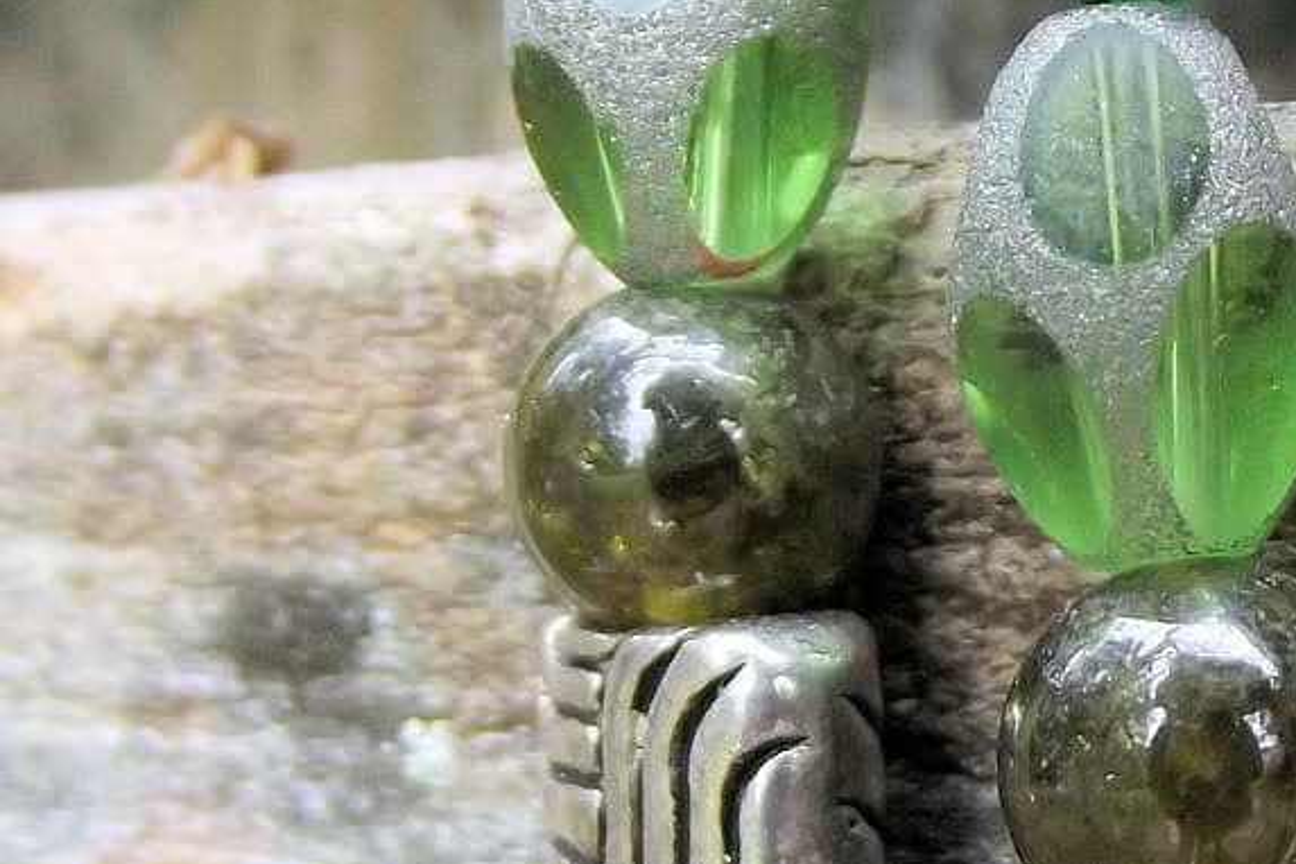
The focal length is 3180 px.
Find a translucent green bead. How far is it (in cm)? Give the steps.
Position in the image: (1143, 290)
Opposite edges: (1104, 12), (1172, 553)
Size in the image = sqrt((1172 - 1104)^2 + (553 - 12)^2) = 545 px
Actual size ≈ 1.2 cm
Distance = focal length * actual size / size in the image = 3180 * 1.2 / 545 = 7.0 cm
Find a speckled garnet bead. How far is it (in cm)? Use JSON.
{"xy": [1199, 758], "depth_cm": 6.5}
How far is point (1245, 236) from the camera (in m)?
0.07
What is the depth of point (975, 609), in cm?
7.8
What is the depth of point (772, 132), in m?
0.07
